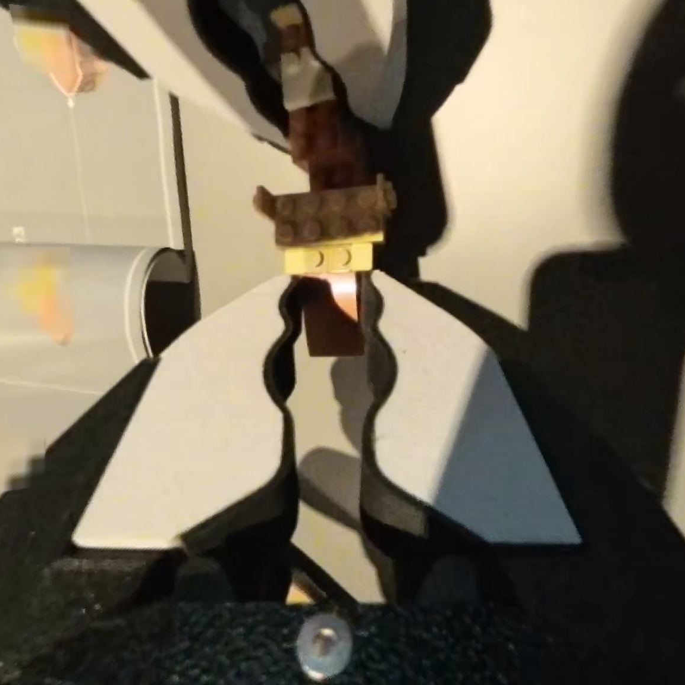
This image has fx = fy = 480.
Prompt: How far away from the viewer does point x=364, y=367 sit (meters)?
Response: 0.20

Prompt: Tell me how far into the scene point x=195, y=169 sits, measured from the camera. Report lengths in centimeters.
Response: 20

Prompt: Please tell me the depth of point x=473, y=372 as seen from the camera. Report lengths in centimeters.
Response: 9

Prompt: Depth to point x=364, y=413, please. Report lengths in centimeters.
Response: 20

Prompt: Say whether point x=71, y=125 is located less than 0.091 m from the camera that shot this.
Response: nope

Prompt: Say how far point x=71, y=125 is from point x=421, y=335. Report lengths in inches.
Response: 8

